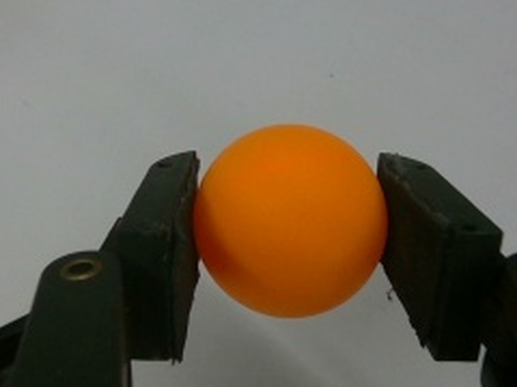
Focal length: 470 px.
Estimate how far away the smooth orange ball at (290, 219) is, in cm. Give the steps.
Real size ≈ 3.4 cm
Opposite edges: (290, 125), (290, 317)
Size in pixels = 317 - 125 = 192 px
Distance = focal length * real size / size in pixels = 470 * 3.4 / 192 = 8.3 cm
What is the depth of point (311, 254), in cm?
7.7
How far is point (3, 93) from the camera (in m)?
0.201
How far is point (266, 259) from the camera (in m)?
0.078
